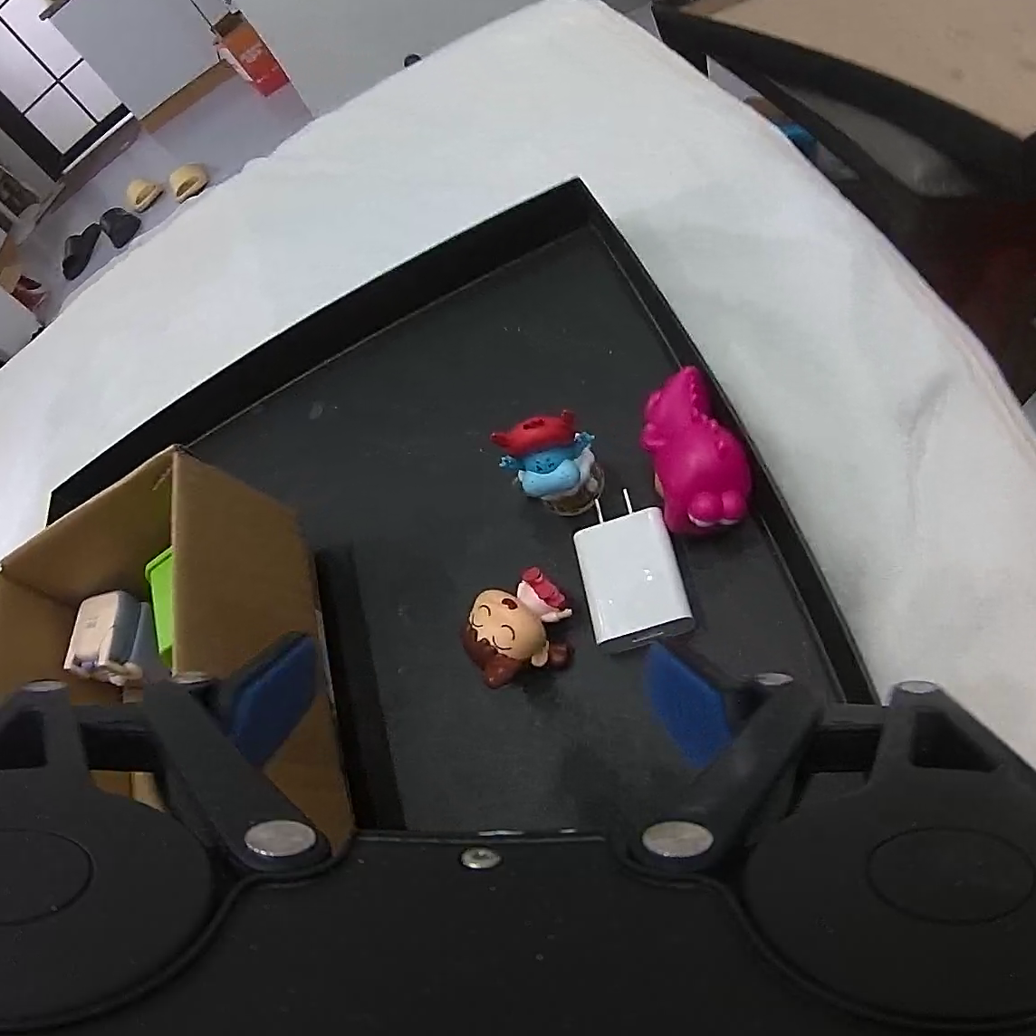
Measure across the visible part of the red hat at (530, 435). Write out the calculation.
Actual size ≈ 2.9 cm
Endpoints: (496, 444), (574, 425)
Size in pixels = √((574 - 496)² + (444 - 425)²) = 80 px
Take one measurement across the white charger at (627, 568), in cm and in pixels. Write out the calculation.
Actual size ≈ 3.5 cm
Endpoints: (582, 581), (676, 555)
Size in pixels = √((676 - 582)² + (581 - 555)²) = 98 px
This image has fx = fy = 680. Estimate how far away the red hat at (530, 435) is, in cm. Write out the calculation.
Distance = focal length × actual size / size in pixels = 680 × 2.9 / 80 = 24.6 cm
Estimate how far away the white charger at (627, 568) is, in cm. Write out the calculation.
Distance = focal length × actual size / size in pixels = 680 × 3.5 / 98 = 24.3 cm
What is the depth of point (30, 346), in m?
0.643
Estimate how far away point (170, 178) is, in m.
1.657
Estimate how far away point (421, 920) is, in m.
0.048
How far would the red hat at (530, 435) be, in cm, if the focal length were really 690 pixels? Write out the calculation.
Distance = focal length × actual size / size in pixels = 690 × 2.9 / 80 = 25.0 cm
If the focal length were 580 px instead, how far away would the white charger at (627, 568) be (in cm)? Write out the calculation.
Distance = focal length × actual size / size in pixels = 580 × 3.5 / 98 = 20.7 cm
